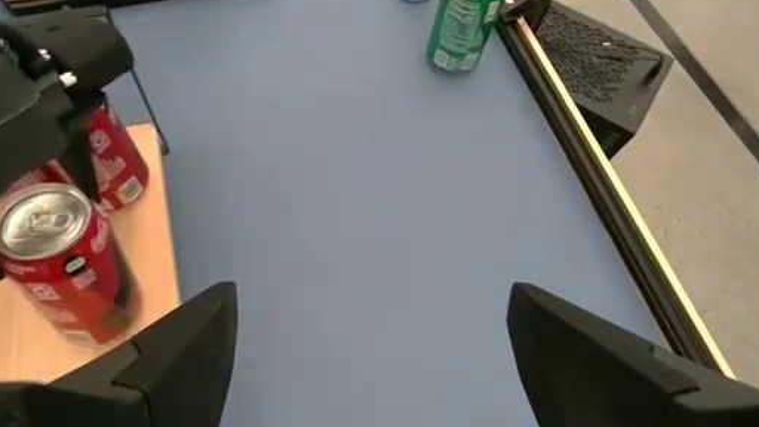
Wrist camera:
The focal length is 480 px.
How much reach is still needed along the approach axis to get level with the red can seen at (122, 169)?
about 28.8 centimeters
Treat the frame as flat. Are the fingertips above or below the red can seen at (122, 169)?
below
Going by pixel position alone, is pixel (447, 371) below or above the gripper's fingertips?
below
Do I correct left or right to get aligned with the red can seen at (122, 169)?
left
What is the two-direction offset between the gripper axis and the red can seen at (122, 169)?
18.6 centimeters left; 4.1 centimeters down
